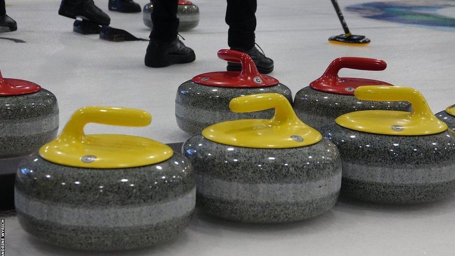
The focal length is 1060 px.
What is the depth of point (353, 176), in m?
2.064
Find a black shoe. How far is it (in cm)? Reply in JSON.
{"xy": [168, 54], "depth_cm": 391.8}
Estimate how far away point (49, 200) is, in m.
1.756
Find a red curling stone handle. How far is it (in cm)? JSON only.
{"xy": [354, 65], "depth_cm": 241.2}
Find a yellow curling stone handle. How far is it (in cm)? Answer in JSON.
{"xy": [105, 144], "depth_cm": 184.6}
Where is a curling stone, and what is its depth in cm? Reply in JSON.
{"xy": [105, 187], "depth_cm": 174.7}
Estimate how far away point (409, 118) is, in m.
2.096
